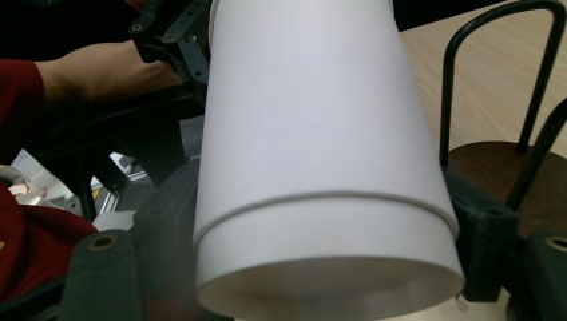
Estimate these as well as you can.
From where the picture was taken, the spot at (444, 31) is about 43.3 centimetres away.
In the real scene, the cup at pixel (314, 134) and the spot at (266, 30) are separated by 3.2 centimetres, point to point.
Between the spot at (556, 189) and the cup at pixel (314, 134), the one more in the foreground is the cup at pixel (314, 134).
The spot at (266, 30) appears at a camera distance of 6.9 centimetres.
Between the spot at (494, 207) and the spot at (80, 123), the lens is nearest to the spot at (494, 207).
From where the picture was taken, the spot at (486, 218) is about 6.1 centimetres away.
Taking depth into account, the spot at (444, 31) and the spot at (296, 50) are 47.2 centimetres apart.
